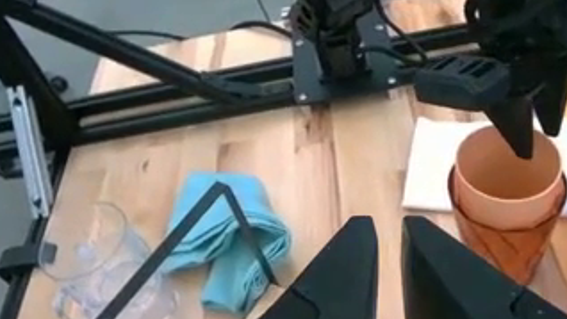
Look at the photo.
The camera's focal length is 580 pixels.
Query: Of pixel column 560, row 40 and pixel column 334, row 38, which has the smaller depth?
Result: pixel column 560, row 40
Query: How much farther away does pixel column 2, row 56 sit than pixel column 330, row 312? Report lengths in centimeters. Roughly is fine.
Result: 59 cm
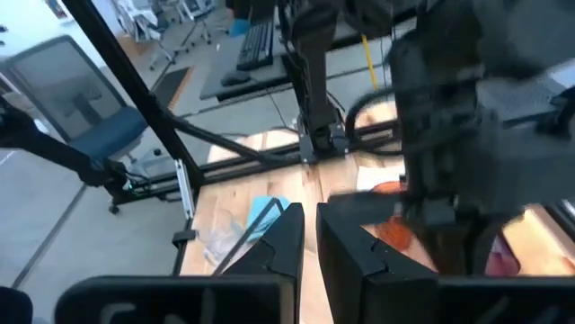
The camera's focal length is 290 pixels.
Query: Of pixel column 539, row 292 and pixel column 524, row 165, which has the smaller depth?
Result: pixel column 539, row 292
Query: How much farther away does pixel column 43, row 103 sit than pixel column 531, row 184? Report lengths in centimeters. Roughly is fine.
Result: 181 cm
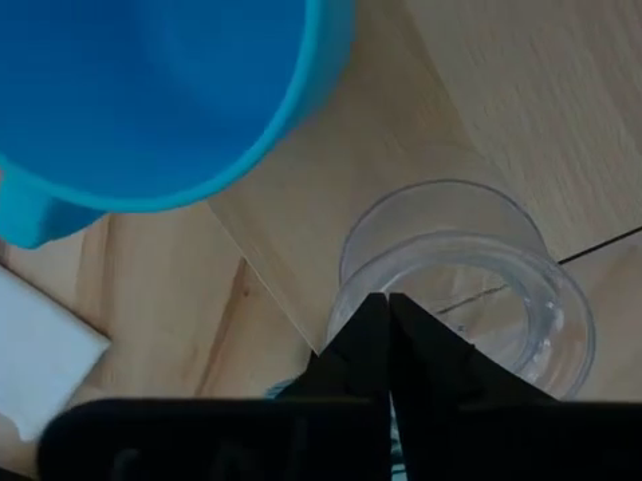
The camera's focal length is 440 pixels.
Query: How much farther away does pixel column 302, row 306 sit than pixel column 186, row 67? Report lengths in centimeters. Roughly is fine.
Result: 5 cm
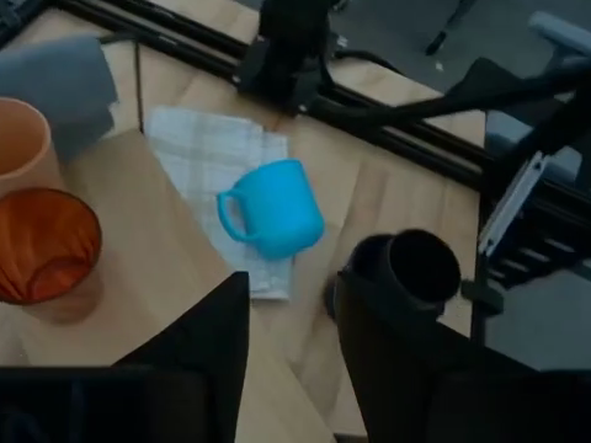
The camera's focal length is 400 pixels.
Query: How much farther away does pixel column 414, row 85 sit than pixel column 27, row 81? Report lengths in centimeters. Roughly is fine.
Result: 42 cm
